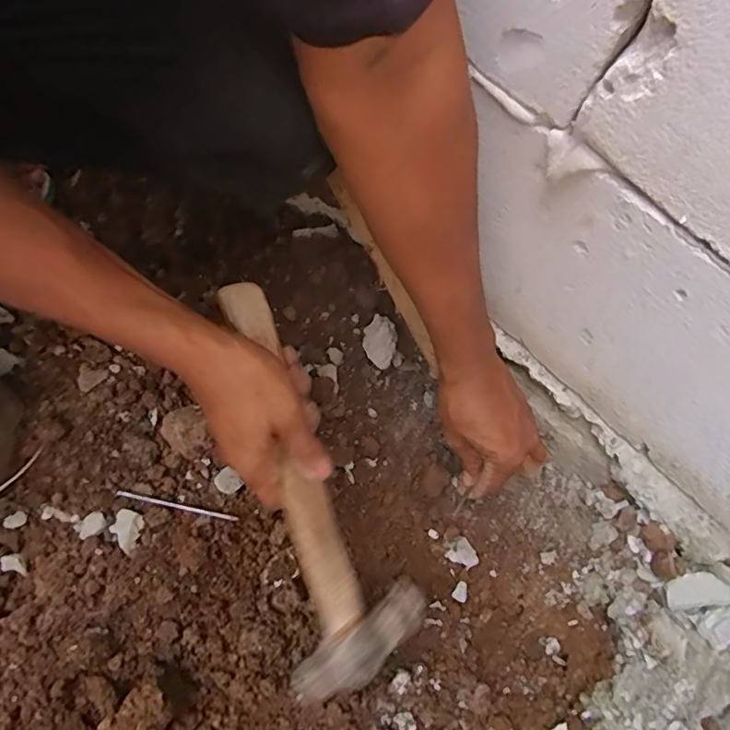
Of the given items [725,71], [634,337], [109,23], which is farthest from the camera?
[634,337]

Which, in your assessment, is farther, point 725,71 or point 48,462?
point 48,462

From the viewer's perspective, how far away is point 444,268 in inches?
14.28

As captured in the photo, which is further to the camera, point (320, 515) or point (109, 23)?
point (320, 515)

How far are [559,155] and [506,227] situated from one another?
0.082 metres

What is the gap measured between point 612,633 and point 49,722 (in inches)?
17.43

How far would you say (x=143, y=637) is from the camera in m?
0.412

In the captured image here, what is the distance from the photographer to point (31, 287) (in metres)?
0.300

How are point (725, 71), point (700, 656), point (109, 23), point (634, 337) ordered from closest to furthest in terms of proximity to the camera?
point (725, 71) < point (109, 23) < point (634, 337) < point (700, 656)

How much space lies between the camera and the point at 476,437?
0.447 metres

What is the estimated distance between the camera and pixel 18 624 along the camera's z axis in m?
0.394

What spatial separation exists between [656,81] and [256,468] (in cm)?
32.7

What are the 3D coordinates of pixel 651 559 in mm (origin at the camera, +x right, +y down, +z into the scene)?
(249, 169, 468)

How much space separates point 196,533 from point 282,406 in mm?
146

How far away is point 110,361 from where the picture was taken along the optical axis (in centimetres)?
48.8

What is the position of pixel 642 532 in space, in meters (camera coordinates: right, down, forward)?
(0.241, 0.145, 0.466)

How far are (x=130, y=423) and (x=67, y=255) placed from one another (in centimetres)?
20.3

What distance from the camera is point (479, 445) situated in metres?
0.449

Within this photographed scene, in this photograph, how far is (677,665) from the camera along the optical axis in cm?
42.5

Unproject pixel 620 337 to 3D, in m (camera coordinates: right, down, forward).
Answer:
(0.188, -0.020, 0.396)

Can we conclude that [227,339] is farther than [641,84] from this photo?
Yes

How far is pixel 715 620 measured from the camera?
1.453ft

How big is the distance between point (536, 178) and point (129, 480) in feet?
1.265
